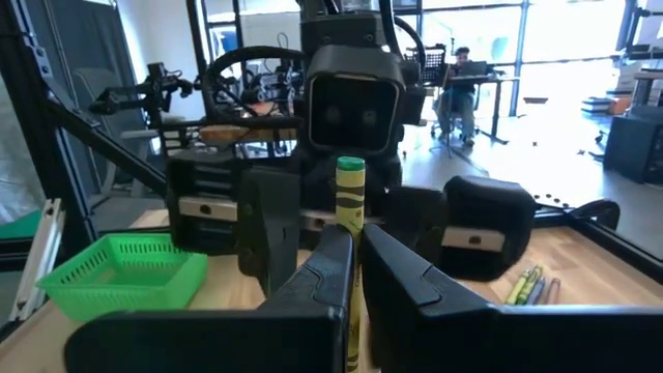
Checking: how far is the surface at (75, 49) from my camera right now? Reply in plain English.
Approximately 2.87 m.
In three-dimensional space, how far apart are the surface at (661, 216) and the surface at (469, 121)? Reply in plain English.
About 1.92 m, straight-line.
Estimate the true distance between the surface at (281, 185) and the surface at (328, 255). Reply in plain English.
Roughly 0.08 m.
I want to know how far the surface at (639, 201) is from the surface at (75, 49). Reply in plain English.
Somewhere around 4.58 m.
Tell me the distance from the camera to the surface at (359, 239). Reply in plain English.
Roughly 0.10 m.
So how far away from us is the surface at (328, 255) in this picture? Reply in plain English.
It's roughly 0.08 m from the lens.
What's the z-distance of the surface at (661, 216) from the camera? Reply in plain English.
I'd estimate 2.11 m.
